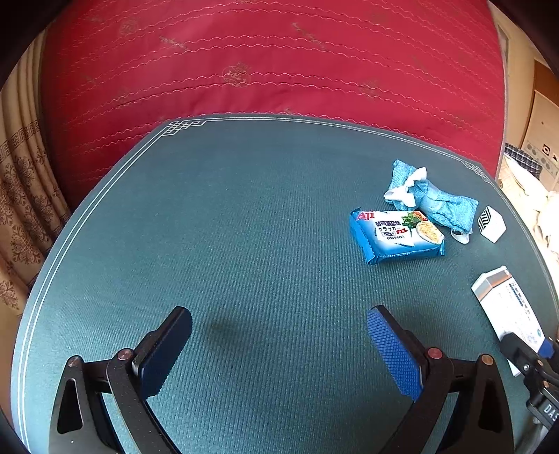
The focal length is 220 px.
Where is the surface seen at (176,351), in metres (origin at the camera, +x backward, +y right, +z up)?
(-0.087, -0.051, -0.051)

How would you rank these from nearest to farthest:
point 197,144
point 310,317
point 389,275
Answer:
1. point 310,317
2. point 389,275
3. point 197,144

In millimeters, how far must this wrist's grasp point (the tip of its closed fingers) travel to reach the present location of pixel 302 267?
34

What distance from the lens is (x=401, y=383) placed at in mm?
65

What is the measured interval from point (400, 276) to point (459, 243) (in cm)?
10.9

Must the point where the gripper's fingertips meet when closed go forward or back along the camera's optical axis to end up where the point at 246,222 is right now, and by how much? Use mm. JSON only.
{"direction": "forward", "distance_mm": 48}

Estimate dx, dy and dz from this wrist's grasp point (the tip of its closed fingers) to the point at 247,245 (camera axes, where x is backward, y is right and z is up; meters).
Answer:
(-0.034, -0.025, 0.035)

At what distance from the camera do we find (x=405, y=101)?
39.2 cm

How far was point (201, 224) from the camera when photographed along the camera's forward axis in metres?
0.176

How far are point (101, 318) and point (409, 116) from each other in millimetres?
682

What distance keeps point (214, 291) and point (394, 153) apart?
1.086 ft

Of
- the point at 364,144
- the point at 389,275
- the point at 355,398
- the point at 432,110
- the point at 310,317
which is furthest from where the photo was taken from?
the point at 432,110

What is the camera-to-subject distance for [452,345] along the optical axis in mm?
112

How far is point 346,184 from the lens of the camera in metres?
0.221

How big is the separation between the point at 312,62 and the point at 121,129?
0.512 m

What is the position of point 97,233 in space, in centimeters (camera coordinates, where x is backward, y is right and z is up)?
(-16.4, -19.0, 1.4)

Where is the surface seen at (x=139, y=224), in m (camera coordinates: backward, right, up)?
(-0.173, -0.134, 0.021)

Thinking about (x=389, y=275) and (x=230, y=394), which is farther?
(x=389, y=275)

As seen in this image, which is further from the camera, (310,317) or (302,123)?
(302,123)

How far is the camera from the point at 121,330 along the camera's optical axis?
11.1 centimetres

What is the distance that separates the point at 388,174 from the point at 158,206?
273mm

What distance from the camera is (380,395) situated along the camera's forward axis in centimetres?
9.6

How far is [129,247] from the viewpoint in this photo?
15.6 cm

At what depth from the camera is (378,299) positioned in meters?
0.139

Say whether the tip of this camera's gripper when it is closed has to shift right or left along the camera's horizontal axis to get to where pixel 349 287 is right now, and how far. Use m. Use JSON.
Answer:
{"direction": "right", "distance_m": 0.048}

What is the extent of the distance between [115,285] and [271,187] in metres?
0.170

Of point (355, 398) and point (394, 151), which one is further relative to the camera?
point (394, 151)
